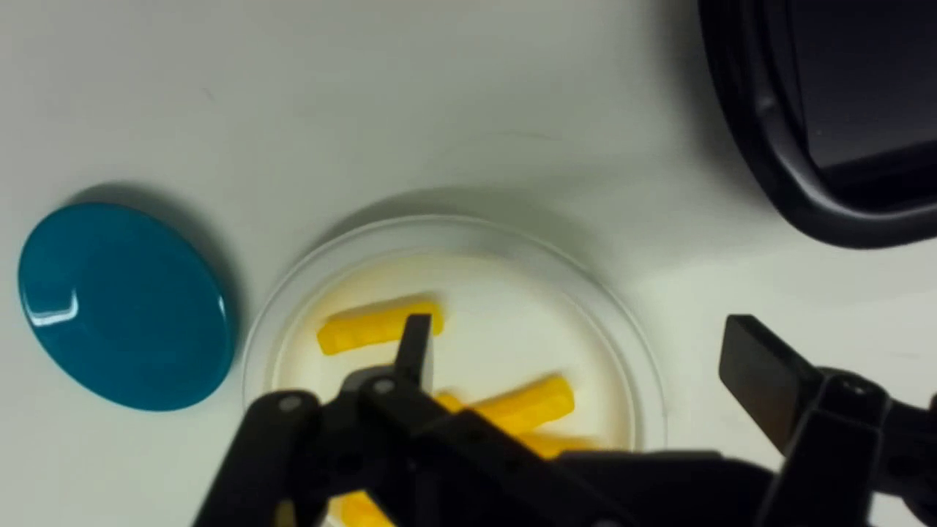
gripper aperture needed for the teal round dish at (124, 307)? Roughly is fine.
Probably around 10 centimetres.
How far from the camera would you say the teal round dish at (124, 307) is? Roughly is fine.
Maybe 24 centimetres.
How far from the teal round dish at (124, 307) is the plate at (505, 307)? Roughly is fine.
About 17 centimetres apart.
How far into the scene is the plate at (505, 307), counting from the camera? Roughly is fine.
22 centimetres or so.
